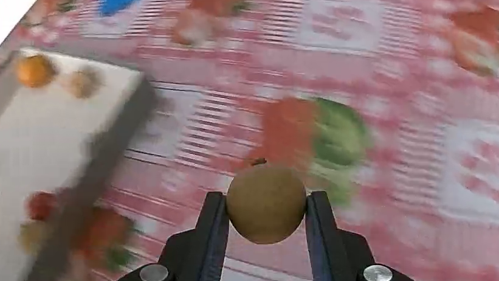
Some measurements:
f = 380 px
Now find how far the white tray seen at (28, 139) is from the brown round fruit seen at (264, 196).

30.0 cm

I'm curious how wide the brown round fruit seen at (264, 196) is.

2.5 cm

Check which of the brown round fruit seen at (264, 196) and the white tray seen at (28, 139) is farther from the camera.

The white tray

